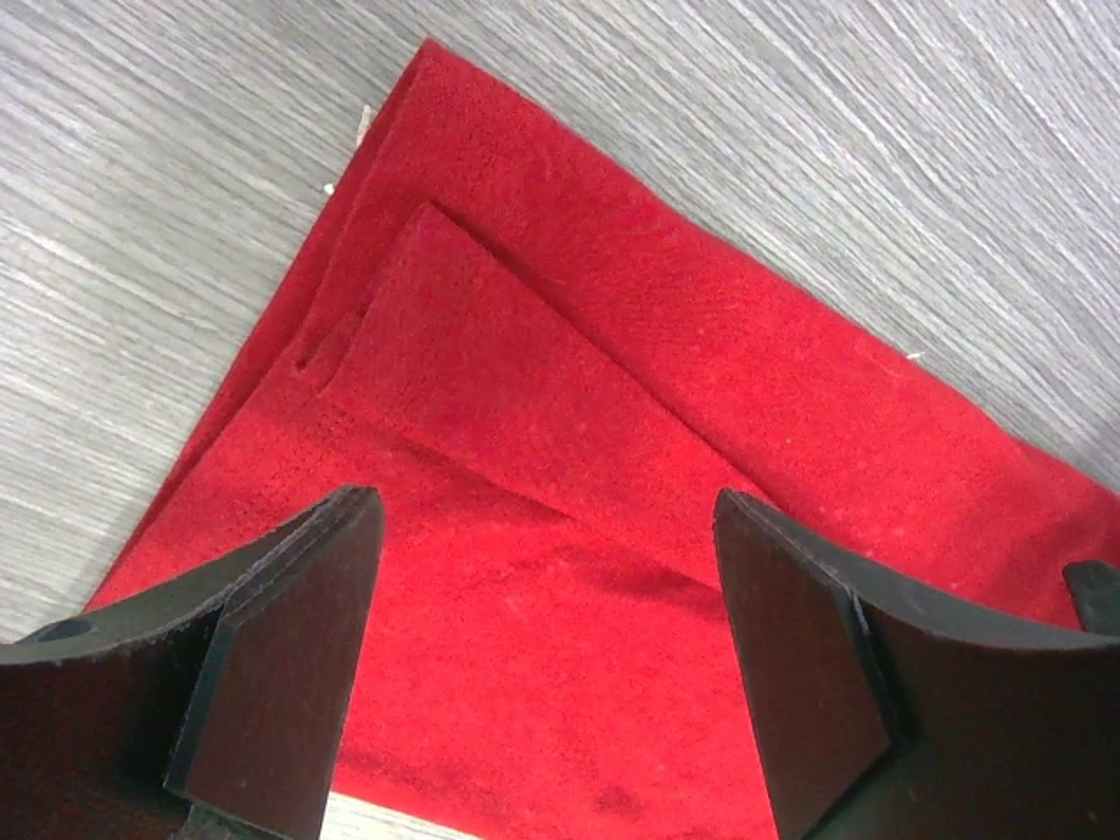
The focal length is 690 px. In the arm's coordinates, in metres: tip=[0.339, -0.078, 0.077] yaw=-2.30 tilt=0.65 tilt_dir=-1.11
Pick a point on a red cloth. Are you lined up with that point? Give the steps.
Red cloth: at (499, 340)
Where the gripper would land if lowered straight down: (493, 431)
Offset right in the picture ≈ 0.003 m
Offset up in the picture ≈ 0.027 m
Picture right, in the arm's axes = (cos(yaw), sin(yaw)) = (cos(-2.30), sin(-2.30)) = (-0.666, -0.746)
Picture up, in the arm's axes = (-sin(yaw), cos(yaw)) = (0.746, -0.666)
Move = offset right × picture right + offset up × picture up = 0.003 × (-0.666, -0.746) + 0.027 × (0.746, -0.666) = (0.018, -0.020) m
Goal = tip + move = (0.339, -0.078) + (0.018, -0.020) = (0.357, -0.098) m
Distance to move = √(0.018² + (-0.020)²) = 0.027 m
Lined up (within 0.02 m)? 0.027 ≥ 0.02, so no
